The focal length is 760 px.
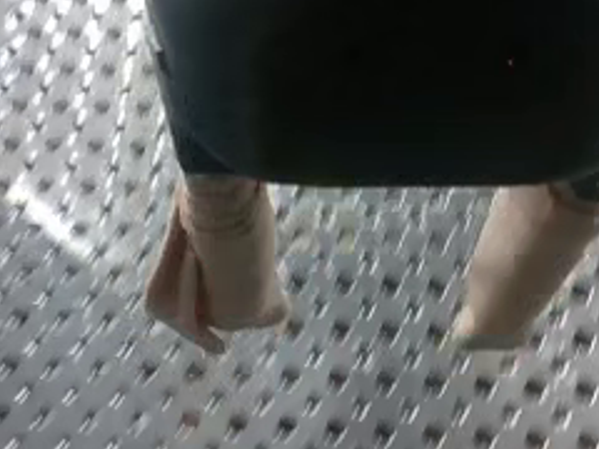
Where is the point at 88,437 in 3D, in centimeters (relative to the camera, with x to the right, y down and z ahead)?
(-8.6, 8.7, 31.1)

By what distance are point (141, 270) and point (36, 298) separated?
0.047m

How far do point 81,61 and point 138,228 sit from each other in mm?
95

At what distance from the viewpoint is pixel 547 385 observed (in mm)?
302

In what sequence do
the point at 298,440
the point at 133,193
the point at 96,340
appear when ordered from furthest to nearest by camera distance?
the point at 133,193, the point at 96,340, the point at 298,440

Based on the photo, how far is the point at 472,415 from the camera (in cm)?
30.1

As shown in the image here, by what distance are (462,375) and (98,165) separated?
190 mm

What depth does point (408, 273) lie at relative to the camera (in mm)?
325

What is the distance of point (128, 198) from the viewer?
35.1 centimetres

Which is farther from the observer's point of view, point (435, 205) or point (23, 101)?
point (23, 101)

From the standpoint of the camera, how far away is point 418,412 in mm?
303

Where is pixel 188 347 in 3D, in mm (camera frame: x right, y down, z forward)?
(-47, 52, 322)

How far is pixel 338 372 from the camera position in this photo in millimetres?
313

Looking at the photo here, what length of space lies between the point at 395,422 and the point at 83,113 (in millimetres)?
205

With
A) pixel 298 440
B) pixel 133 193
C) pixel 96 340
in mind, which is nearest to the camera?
pixel 298 440

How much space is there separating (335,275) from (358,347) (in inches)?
1.32

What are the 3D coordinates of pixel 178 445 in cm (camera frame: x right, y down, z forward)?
(-4.9, 9.0, 30.7)

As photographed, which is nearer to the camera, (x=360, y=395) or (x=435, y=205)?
(x=360, y=395)

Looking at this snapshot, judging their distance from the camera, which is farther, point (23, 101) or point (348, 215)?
point (23, 101)

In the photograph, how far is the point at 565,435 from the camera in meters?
0.294

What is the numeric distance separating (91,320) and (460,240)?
164 millimetres

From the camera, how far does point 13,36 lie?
38.9 centimetres

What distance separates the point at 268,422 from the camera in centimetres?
30.7
